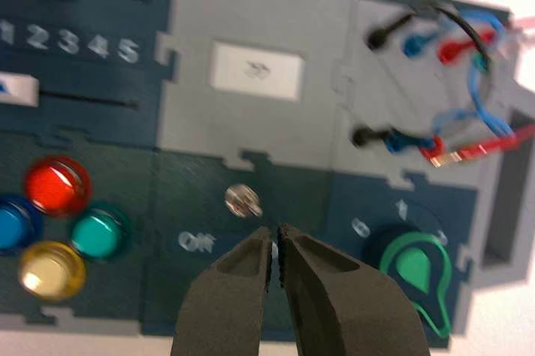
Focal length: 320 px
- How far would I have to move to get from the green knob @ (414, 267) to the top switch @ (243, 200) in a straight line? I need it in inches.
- Straight line: 4.0 inches.
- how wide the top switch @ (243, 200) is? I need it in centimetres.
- I'd put it at 2.0 centimetres.
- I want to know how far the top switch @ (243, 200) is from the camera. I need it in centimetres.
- That's 18.3 centimetres.
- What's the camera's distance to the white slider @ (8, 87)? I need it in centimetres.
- Roughly 14.9 centimetres.
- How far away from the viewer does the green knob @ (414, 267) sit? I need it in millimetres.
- Its depth is about 177 millimetres.
